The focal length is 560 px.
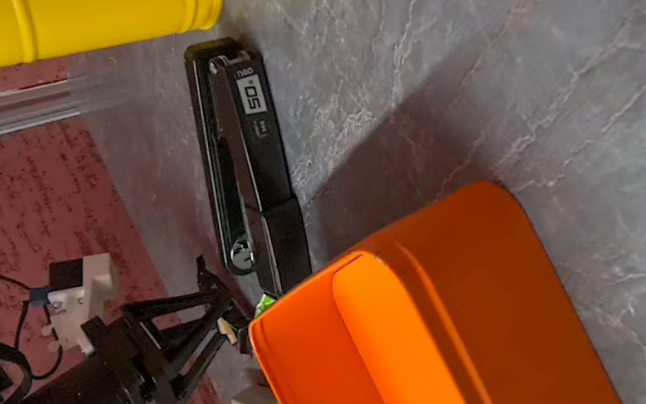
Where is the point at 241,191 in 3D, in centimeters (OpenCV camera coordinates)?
(-4.5, -0.6, 36.2)

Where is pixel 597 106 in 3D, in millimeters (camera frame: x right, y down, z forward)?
(85, -28, 160)

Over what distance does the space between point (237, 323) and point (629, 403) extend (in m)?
0.381

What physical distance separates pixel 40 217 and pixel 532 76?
775 millimetres

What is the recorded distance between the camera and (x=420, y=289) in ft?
0.569

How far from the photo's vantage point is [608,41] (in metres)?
0.150

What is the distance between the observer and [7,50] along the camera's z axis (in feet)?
1.026

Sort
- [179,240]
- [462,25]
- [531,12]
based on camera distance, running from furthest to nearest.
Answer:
[179,240] > [462,25] > [531,12]

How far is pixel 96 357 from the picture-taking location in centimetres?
47.3

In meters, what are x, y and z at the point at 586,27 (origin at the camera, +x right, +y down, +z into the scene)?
(0.079, -0.049, 0.155)

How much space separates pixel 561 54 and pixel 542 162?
36 millimetres

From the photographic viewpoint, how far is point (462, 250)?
0.599ft

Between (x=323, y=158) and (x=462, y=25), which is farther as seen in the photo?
(x=323, y=158)

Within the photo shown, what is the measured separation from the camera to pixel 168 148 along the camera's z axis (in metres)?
0.555

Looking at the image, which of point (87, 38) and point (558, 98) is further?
point (87, 38)

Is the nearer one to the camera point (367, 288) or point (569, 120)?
point (569, 120)

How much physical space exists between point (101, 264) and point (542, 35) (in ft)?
1.485

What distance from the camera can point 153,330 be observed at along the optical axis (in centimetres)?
47.7

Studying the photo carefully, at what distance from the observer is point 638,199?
157 mm

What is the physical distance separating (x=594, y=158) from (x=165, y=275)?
2.170 ft

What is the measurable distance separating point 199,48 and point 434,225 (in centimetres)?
20.0

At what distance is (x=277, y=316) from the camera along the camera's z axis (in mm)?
334

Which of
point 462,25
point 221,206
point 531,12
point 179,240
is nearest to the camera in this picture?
point 531,12
